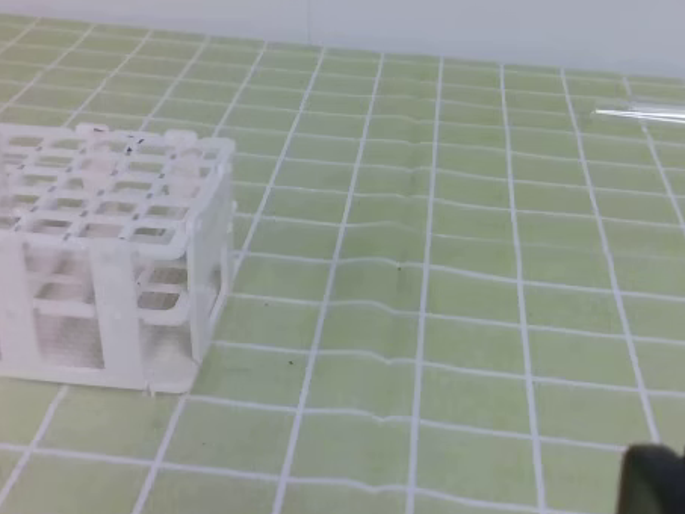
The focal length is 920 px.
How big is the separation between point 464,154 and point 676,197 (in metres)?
0.124

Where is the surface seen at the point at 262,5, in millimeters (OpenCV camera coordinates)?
(-63, -198, 745)

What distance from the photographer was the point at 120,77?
0.636m

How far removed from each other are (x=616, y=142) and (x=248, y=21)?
31.5cm

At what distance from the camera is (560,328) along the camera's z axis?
1.337 feet

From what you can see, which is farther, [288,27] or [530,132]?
[288,27]

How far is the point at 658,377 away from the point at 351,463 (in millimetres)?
143

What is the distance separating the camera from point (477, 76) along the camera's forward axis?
0.696 metres

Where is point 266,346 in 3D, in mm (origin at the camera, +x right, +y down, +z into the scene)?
(-31, 37, 379)

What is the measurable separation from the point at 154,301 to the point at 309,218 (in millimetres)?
133

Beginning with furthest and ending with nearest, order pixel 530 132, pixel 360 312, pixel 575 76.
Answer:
pixel 575 76 > pixel 530 132 > pixel 360 312

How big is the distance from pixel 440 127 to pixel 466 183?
81 mm

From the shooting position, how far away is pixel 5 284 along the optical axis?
12.99 inches

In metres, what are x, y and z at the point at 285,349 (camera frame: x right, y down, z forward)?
(-0.024, 0.038, 0.378)

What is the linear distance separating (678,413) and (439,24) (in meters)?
0.445

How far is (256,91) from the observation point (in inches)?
25.02

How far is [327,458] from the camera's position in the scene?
0.323 meters

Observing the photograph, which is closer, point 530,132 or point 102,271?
point 102,271

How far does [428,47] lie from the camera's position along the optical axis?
740mm

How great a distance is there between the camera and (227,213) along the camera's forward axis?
15.84 inches

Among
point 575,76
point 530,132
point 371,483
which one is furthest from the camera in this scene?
point 575,76

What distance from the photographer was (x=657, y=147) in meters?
0.599

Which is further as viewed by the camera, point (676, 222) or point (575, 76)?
point (575, 76)
